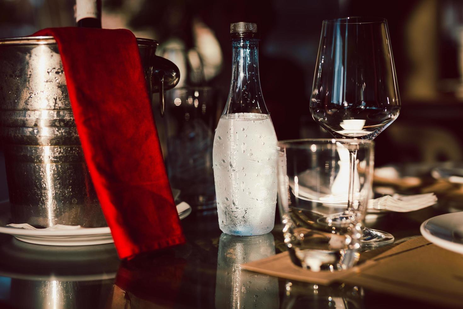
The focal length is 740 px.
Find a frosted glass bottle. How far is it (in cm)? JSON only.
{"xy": [246, 146], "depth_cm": 75.9}
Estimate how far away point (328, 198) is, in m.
0.634
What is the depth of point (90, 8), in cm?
76.6
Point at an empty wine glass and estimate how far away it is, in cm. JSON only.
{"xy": [356, 91], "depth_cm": 76.4}
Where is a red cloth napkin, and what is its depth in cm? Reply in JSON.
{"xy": [118, 137], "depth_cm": 71.2}
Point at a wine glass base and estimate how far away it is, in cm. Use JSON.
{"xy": [366, 235], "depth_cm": 74.1}
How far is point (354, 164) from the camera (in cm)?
64.1
